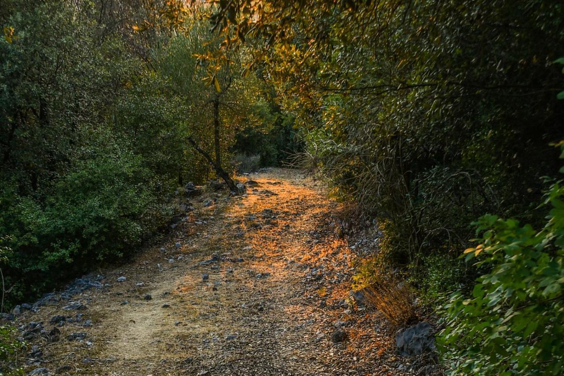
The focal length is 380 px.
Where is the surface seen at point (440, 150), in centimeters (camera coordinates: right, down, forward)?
(229, -55, 556)

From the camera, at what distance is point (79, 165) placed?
925 cm

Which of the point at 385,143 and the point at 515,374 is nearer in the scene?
the point at 515,374

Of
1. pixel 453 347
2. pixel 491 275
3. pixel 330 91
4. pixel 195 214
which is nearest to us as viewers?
pixel 491 275

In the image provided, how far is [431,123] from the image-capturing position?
13.9ft

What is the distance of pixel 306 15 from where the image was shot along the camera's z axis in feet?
14.8

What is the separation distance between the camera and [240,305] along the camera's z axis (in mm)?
6859

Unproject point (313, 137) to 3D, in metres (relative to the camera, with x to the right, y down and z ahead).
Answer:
(0.74, -1.21, 9.16)

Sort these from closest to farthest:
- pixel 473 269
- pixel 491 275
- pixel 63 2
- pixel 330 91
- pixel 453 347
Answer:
pixel 491 275, pixel 453 347, pixel 473 269, pixel 330 91, pixel 63 2

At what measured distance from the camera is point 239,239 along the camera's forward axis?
430 inches

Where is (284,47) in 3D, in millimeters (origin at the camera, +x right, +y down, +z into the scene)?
(38, -1846, 5059)

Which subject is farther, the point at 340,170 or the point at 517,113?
the point at 340,170

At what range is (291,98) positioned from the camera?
7.50m

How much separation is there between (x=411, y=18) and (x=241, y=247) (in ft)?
24.6

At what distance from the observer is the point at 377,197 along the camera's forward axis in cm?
584

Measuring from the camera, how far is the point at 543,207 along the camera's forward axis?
3596mm

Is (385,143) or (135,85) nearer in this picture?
(385,143)

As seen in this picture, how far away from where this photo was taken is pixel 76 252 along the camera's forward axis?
8.28m

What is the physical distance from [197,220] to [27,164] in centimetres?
502

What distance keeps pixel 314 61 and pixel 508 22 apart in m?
2.76

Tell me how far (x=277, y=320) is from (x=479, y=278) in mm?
4716

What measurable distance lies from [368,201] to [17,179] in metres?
7.84

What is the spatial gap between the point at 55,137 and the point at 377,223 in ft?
26.0
